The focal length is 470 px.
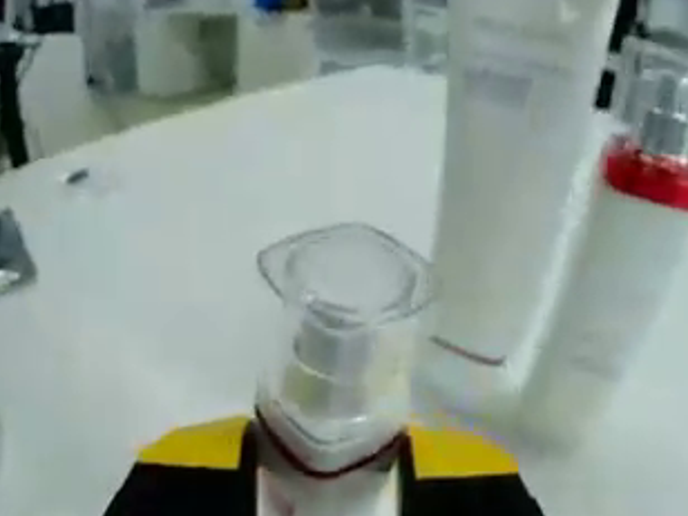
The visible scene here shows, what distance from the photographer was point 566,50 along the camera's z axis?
0.124 metres

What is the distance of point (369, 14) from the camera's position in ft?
5.397

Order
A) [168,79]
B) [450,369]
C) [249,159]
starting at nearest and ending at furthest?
[450,369] < [249,159] < [168,79]

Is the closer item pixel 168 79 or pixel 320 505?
pixel 320 505

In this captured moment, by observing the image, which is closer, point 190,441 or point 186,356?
point 190,441

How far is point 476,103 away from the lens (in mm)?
145

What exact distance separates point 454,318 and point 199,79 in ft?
11.360

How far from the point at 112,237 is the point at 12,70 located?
0.512 m

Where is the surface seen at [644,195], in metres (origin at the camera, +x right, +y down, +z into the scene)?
(0.092, -0.017, 0.123)

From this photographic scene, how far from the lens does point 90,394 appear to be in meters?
0.193

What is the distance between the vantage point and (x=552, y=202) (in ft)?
0.480

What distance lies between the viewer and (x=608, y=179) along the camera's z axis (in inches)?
5.20

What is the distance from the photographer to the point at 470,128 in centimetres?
14.9

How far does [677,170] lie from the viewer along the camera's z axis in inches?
4.65

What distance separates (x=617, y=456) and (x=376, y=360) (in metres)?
0.168

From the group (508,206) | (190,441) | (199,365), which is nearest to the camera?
(190,441)

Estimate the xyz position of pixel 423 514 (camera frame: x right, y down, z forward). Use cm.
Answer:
(1.4, 4.6, 7.4)

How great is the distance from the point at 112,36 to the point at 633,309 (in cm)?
426.9

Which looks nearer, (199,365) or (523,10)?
(523,10)

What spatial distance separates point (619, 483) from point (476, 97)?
17.2 cm

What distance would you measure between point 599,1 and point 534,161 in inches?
2.23

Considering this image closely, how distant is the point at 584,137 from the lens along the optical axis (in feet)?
0.456

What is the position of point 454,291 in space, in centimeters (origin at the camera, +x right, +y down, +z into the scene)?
(4.3, 1.3, 18.0)
